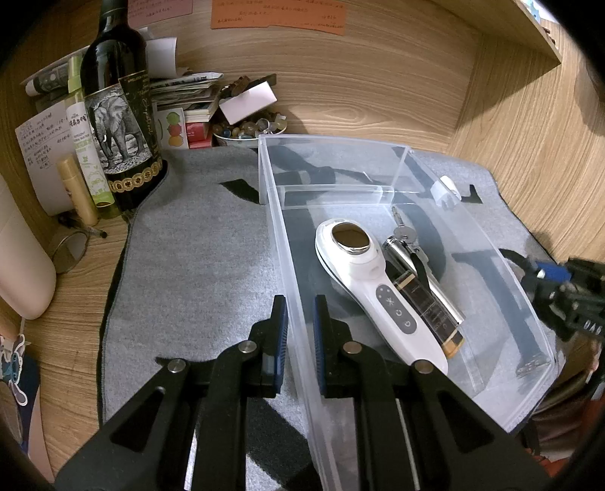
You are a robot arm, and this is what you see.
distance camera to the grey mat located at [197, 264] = 18.1 centimetres
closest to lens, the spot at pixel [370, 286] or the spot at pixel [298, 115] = The spot at pixel [370, 286]
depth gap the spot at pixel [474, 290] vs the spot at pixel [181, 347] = 5.8 centimetres
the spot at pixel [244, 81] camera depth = 24.2 centimetres
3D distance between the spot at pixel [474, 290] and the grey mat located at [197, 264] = 27.0 centimetres
